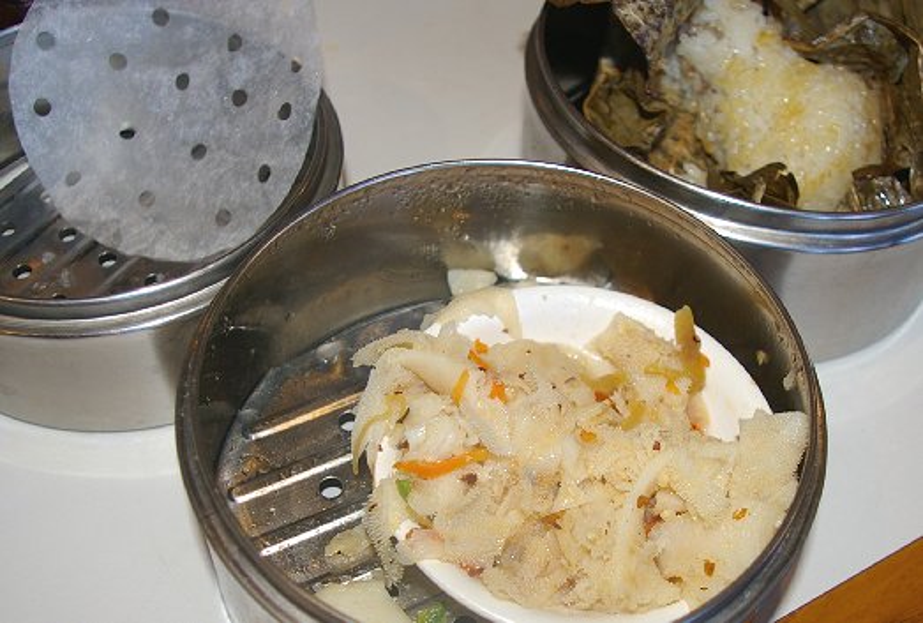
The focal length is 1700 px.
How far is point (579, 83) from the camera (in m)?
0.54
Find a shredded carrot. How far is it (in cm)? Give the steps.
Position in the image: (443, 463)
Opposite edges: (397, 470), (489, 454)
Apparent size = √((489 - 397)² + (470 - 454)²) = 93 px
Real size ≈ 2.2 cm
Distance = focal length × real size / apparent size = 1700 × 2.2 / 93 = 40.2 cm
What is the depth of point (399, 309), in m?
0.48
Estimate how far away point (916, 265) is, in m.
0.47
